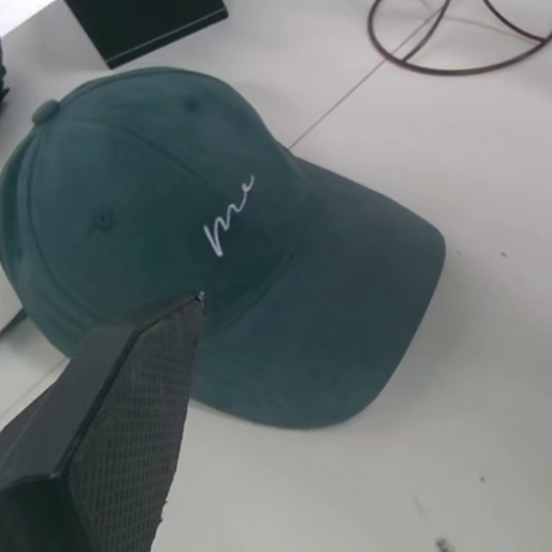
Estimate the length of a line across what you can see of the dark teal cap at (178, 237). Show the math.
Real span: about 21.3 cm
Edge pixels: (18, 146), (398, 362)
Span in pixels = sqrt((398 - 18)^2 + (362 - 146)^2) = 437 px
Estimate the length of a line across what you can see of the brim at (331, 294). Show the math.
Real span: about 14.0 cm
Edge pixels: (261, 422), (385, 197)
Span in pixels = sqrt((385 - 261)^2 + (422 - 197)^2) = 257 px
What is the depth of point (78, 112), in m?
0.251
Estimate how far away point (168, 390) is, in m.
0.085
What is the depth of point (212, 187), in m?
0.249
